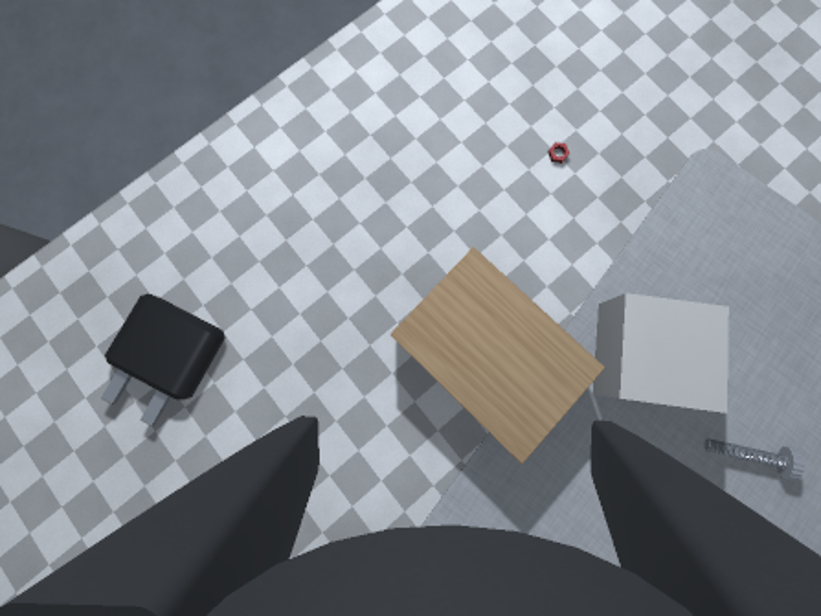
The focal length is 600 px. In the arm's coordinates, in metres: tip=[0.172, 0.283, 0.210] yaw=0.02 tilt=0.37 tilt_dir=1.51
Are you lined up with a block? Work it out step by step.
Block: at (498, 353)
Where the gripper would land: (444, 410)
Gap right in the image ≈ 0.023 m
Gap up in the image ≈ 0.026 m
Image right, in the arm's axes = (cos(yaw), sin(yaw)) = (cos(0.02), sin(0.02)) = (1.000, 0.020)
Image up, in the arm's axes = (-sin(yaw), cos(yaw)) = (-0.020, 1.000)
Move = gap right × image right + gap up × image up = 0.023 × (1.000, 0.020) + 0.026 × (-0.020, 1.000) = (0.022, 0.026) m
Goal = tip + move = (0.172, 0.283) + (0.022, 0.026) = (0.194, 0.309) m
Distance to move = √(0.022² + 0.026²) = 0.034 m
Lined up (within 0.02 m)? 0.034 ≥ 0.02, so no
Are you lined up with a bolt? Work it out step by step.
Bolt: at (781, 460)
Where the gripper would land: (444, 410)
Gap right in the image ≈ 0.155 m
Gap up in the image ≈ -0.020 m
Image right, in the arm's axes = (cos(yaw), sin(yaw)) = (cos(0.02), sin(0.02)) = (1.000, 0.020)
Image up, in the arm's axes = (-sin(yaw), cos(yaw)) = (-0.020, 1.000)
Move = gap right × image right + gap up × image up = 0.155 × (1.000, 0.020) + (-0.020) × (-0.020, 1.000) = (0.155, -0.017) m
Goal = tip + move = (0.172, 0.283) + (0.155, -0.017) = (0.327, 0.266) m
Distance to move = √(0.155² + (-0.017)²) = 0.156 m
Lined up (within 0.02 m)? 0.156 ≥ 0.02, so no
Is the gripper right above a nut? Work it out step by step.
Nut: at (562, 148)
Where the gripper would land: (444, 410)
Gap right in the image ≈ 0.063 m
Gap up in the image ≈ 0.134 m
Image right, in the arm's axes = (cos(yaw), sin(yaw)) = (cos(0.02), sin(0.02)) = (1.000, 0.020)
Image up, in the arm's axes = (-sin(yaw), cos(yaw)) = (-0.020, 1.000)
Move = gap right × image right + gap up × image up = 0.063 × (1.000, 0.020) + 0.134 × (-0.020, 1.000) = (0.060, 0.135) m
Goal = tip + move = (0.172, 0.283) + (0.060, 0.135) = (0.232, 0.418) m
Distance to move = √(0.060² + 0.135²) = 0.148 m
Lined up (within 0.02 m)? 0.148 ≥ 0.02, so no
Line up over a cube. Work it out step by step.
Cube: at (663, 352)
Where the gripper would land: (444, 410)
Gap right in the image ≈ 0.092 m
Gap up in the image ≈ 0.027 m
Image right, in the arm's axes = (cos(yaw), sin(yaw)) = (cos(0.02), sin(0.02)) = (1.000, 0.020)
Image up, in the arm's axes = (-sin(yaw), cos(yaw)) = (-0.020, 1.000)
Move = gap right × image right + gap up × image up = 0.092 × (1.000, 0.020) + 0.027 × (-0.020, 1.000) = (0.091, 0.029) m
Goal = tip + move = (0.172, 0.283) + (0.091, 0.029) = (0.263, 0.312) m
Distance to move = √(0.091² + 0.029²) = 0.096 m
Lined up before moving (within 0.02 m)? 0.096 ≥ 0.02, so no
